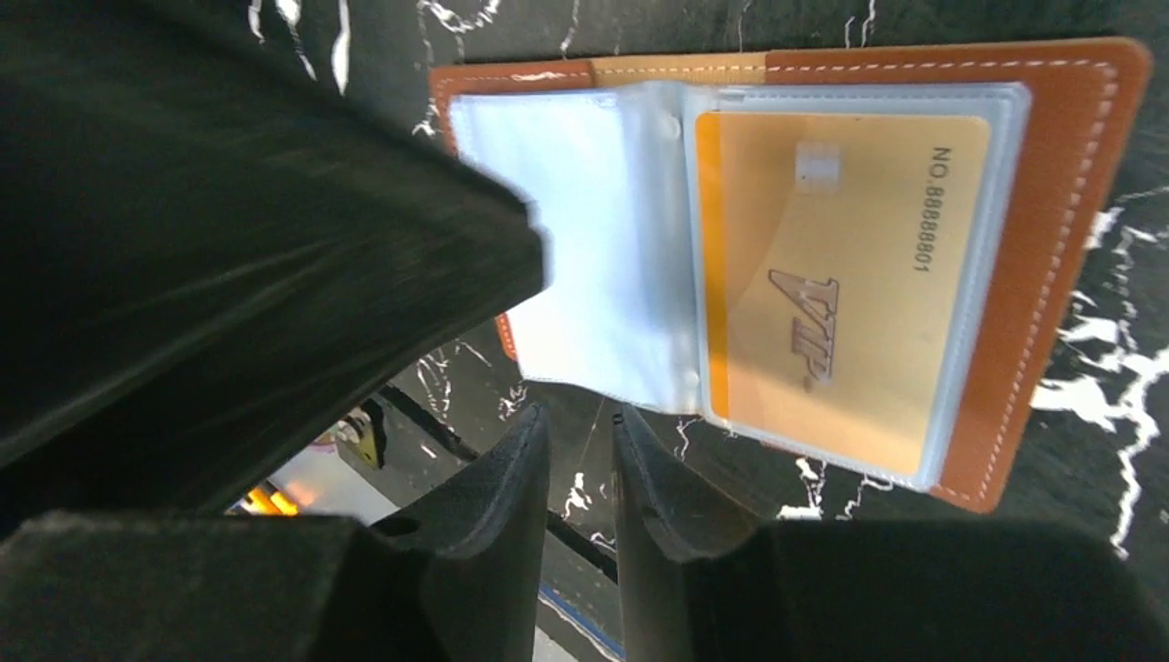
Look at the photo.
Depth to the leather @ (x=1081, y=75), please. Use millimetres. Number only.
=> 91
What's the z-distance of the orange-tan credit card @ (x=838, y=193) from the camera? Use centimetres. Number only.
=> 11.8
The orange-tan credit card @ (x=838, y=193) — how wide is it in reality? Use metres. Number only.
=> 0.054
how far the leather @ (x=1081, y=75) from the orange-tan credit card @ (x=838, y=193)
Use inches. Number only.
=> 1.5
